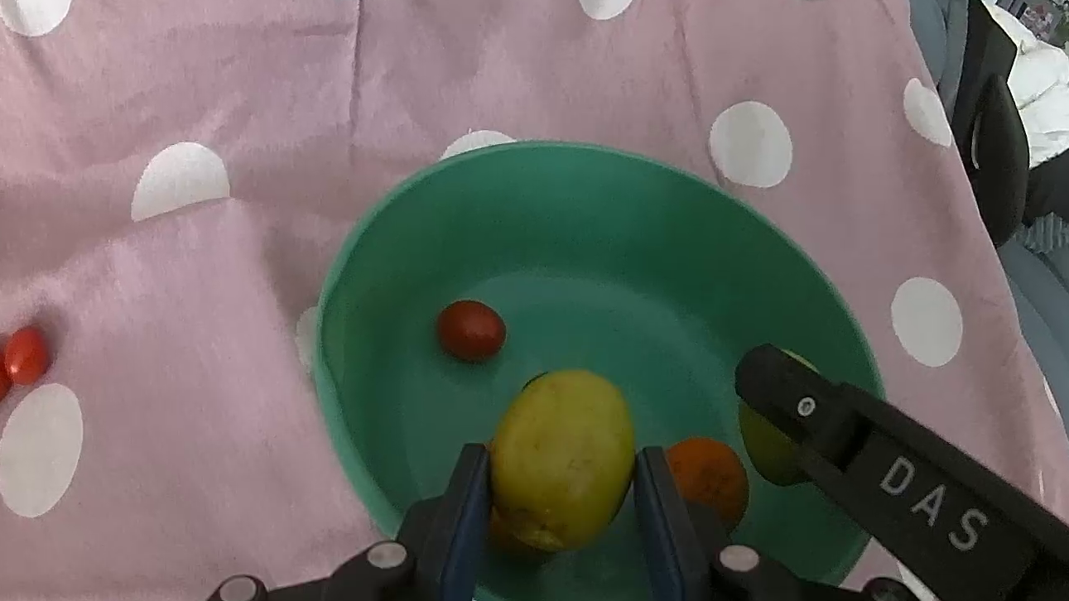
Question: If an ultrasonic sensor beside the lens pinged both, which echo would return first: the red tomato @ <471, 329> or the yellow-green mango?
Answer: The yellow-green mango

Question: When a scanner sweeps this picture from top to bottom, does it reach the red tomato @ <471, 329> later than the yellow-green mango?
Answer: No

